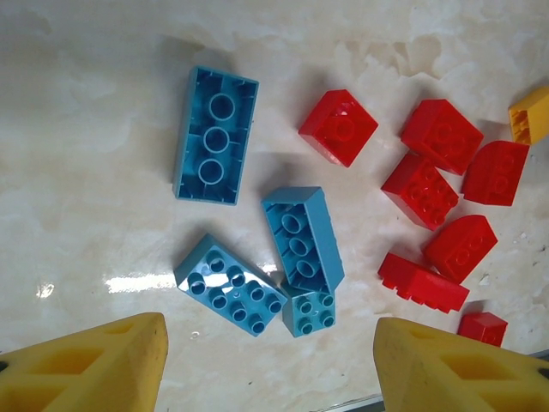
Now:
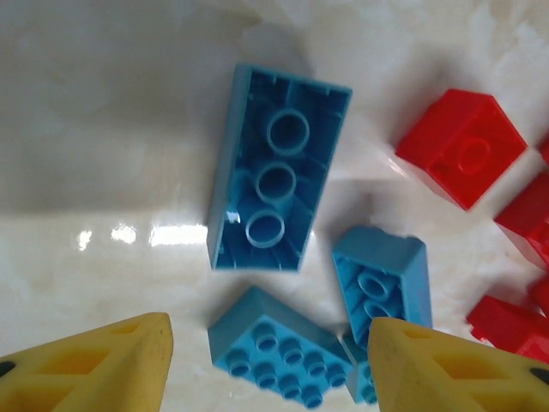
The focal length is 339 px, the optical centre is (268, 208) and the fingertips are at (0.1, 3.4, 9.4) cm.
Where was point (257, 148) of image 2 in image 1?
[204, 119]
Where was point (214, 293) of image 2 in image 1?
[179, 238]
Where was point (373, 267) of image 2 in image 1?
[288, 204]
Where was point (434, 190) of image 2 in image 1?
[328, 158]
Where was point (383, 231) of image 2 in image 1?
[298, 187]
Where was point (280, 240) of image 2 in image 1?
[221, 180]
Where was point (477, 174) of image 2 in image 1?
[349, 142]
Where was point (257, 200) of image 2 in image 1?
[205, 151]
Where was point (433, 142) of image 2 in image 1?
[317, 120]
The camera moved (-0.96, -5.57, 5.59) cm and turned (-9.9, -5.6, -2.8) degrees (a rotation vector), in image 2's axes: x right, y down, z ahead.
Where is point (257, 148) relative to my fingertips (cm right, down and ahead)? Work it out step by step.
Same point in image 1: (204, 119)
Lens distortion: small
Corrected for the turn = (204, 119) rotated by (9.9, 5.6, 2.8) degrees = (241, 52)
Parallax in y = 52 − 148 = -96 px
Pixels from centre = 52 − 208 = -156 px
Depth = (focal length × move down − pixels from centre × move ahead) ÷ parallax = (339 × (-5.57) − (-156) × 5.59) ÷ (-96) = (-1888.23 − (-872.04)) ÷ (-96) = -1016.19 ÷ (-96) = 10.6 cm
Right of the camera = (x − centre x) × depth ÷ focal length = (257 − 268) × 10.6 ÷ 339 = -0.3 cm
Down from the camera = (y − centre y) × depth ÷ focal length = (148 − 208) × 10.6 ÷ 339 = -1.9 cm
Offset = (right, down, depth) − fingertips = (-0.3, -1.9, 10.6) − (0.1, 3.4, 9.4) = (-0.4, -5.3, 1.2) cm
Between the fingers? no
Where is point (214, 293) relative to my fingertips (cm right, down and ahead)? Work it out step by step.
Same point in image 1: (179, 238)
Lens distortion: small
Corrected for the turn = (179, 238) rotated by (9.9, 5.6, 2.8) degrees = (214, 176)
Parallax in y = 176 − 293 = -117 px
Pixels from centre = 176 − 208 = -32 px
Depth = (focal length × move down − pixels from centre × move ahead) ÷ parallax = (339 × (-5.57) − (-32) × 5.59) ÷ (-117) = (-1888.23 − (-178.88)) ÷ (-117) = -1709.35 ÷ (-117) = 14.6 cm
Right of the camera = (x − centre x) × depth ÷ focal length = (214 − 268) × 14.6 ÷ 339 = -2.3 cm
Down from the camera = (y − centre y) × depth ÷ focal length = (293 − 208) × 14.6 ÷ 339 = 3.7 cm
Offset = (right, down, depth) − fingertips = (-2.3, 3.7, 14.6) − (0.1, 3.4, 9.4) = (-2.4, 0.3, 5.2) cm
Between the fingers? no
